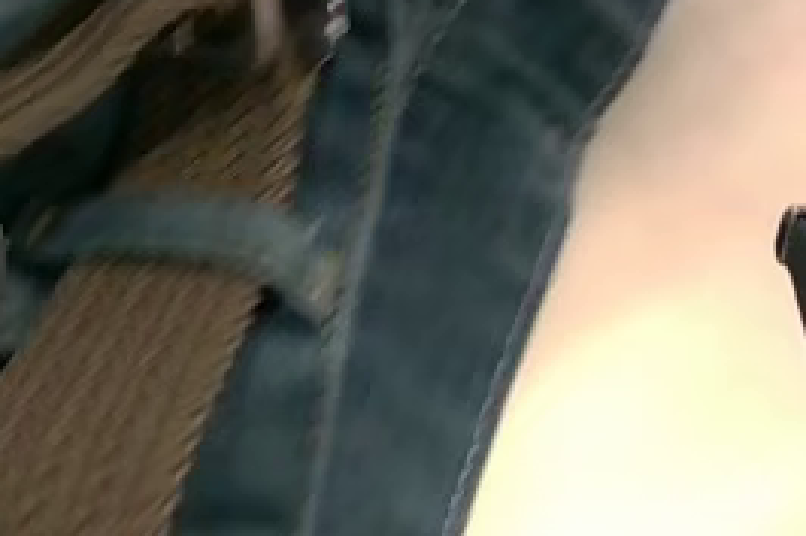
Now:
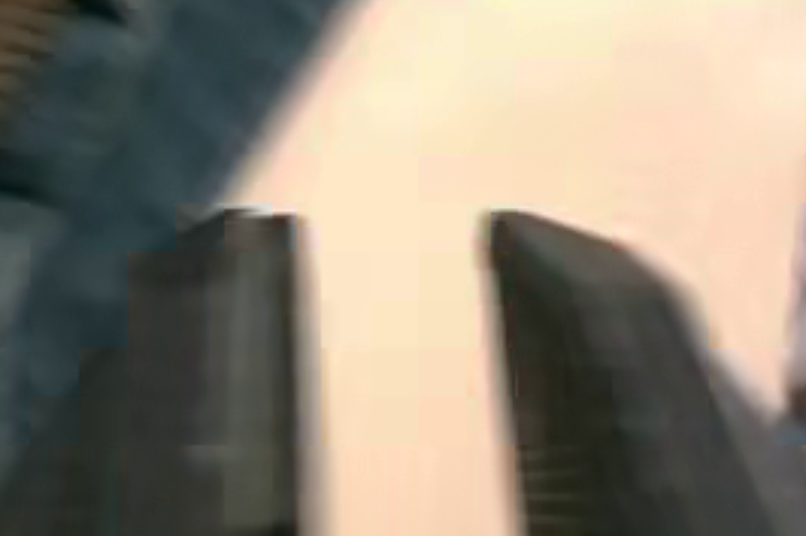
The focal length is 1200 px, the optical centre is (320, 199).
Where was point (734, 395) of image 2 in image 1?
on the gripper
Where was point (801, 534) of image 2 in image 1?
on the gripper
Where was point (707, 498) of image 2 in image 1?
on the gripper
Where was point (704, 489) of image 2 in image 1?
on the gripper
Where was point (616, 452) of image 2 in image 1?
on the gripper
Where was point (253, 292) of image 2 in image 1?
on the gripper
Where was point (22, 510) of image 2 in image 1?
on the gripper
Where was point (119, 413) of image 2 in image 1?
on the gripper
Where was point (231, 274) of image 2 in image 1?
on the gripper
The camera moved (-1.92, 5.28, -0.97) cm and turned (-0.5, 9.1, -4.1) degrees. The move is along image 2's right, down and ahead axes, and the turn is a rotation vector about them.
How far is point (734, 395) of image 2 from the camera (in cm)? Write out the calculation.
In image 1: it moves with the camera, so can't triangulate
Depth ≈ 7.0 cm
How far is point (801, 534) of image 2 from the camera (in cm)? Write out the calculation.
In image 1: it moves with the camera, so can't triangulate
Depth ≈ 6.1 cm
